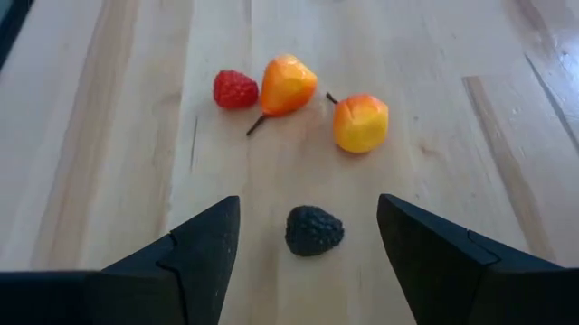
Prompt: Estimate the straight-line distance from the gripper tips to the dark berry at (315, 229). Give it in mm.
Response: 25

